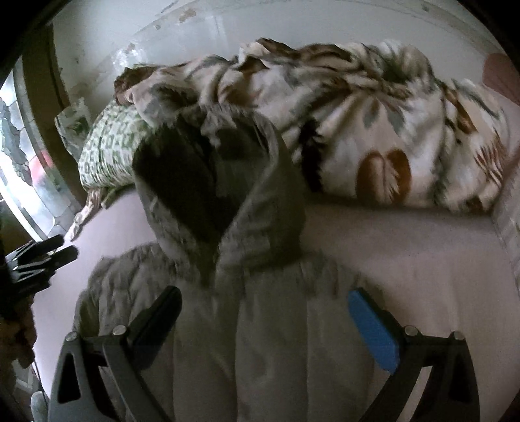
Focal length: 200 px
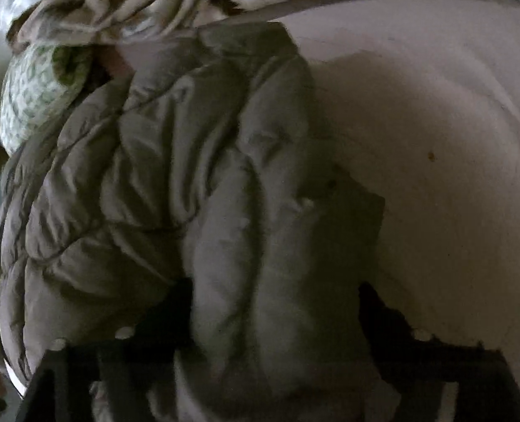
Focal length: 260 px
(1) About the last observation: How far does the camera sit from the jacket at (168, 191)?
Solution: 11.1cm.
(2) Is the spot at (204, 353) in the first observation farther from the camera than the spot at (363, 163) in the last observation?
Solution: Yes.
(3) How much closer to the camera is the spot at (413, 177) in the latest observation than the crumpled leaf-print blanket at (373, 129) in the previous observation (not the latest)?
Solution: 10.5cm.
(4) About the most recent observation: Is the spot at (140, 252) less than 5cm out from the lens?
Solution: No.
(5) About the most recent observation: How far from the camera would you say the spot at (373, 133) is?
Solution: 16.2cm.
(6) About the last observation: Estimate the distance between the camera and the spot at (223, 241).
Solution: 8.4cm.
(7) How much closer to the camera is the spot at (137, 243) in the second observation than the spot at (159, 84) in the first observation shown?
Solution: 19.3cm.
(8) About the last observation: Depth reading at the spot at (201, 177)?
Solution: 10.5cm.
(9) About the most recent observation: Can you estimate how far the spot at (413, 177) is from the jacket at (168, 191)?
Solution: 14.0cm.
